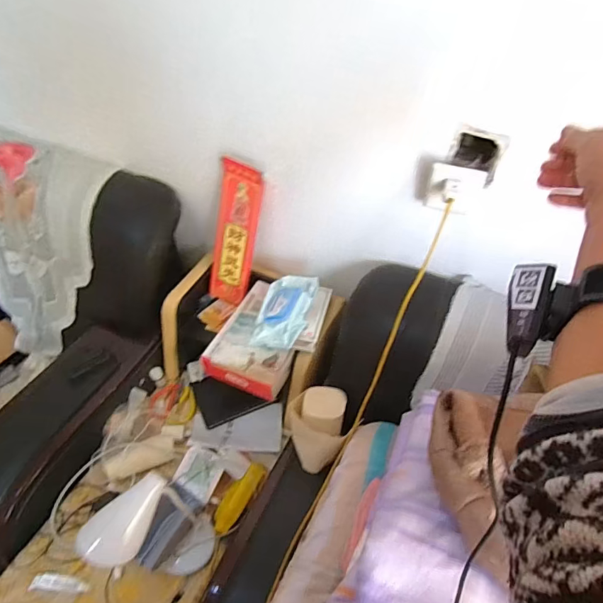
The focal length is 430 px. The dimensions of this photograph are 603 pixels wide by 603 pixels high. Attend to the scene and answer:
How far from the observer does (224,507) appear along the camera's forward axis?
850 mm

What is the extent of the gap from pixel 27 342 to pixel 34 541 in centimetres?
54.3

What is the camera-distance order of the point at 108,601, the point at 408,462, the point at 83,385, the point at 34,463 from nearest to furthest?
the point at 408,462
the point at 108,601
the point at 34,463
the point at 83,385

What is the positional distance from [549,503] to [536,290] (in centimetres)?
17.1

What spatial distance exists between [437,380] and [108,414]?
74.3cm

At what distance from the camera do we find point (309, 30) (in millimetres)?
900

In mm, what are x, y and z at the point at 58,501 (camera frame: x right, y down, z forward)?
(-524, 438, 882)

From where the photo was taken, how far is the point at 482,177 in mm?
718

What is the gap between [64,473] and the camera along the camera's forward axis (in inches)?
35.27

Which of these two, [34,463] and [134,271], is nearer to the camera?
[34,463]

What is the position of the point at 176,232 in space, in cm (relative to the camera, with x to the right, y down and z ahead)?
(-30.8, -15.5, 113.0)

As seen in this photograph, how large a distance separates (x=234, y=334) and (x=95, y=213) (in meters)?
0.419

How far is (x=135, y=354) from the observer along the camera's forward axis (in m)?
1.036

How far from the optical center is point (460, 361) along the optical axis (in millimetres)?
786

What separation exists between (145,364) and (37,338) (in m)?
0.346

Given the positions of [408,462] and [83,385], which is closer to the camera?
[408,462]

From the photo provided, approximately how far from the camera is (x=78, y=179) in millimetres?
1050

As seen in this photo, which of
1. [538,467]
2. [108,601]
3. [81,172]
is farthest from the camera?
[81,172]

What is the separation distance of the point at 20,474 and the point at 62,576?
8.71 inches

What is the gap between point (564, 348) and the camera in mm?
296

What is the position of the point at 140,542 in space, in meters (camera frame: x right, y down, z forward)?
(-0.225, 0.340, 0.557)

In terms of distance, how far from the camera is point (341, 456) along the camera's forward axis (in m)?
0.774

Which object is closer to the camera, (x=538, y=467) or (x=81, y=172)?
(x=538, y=467)
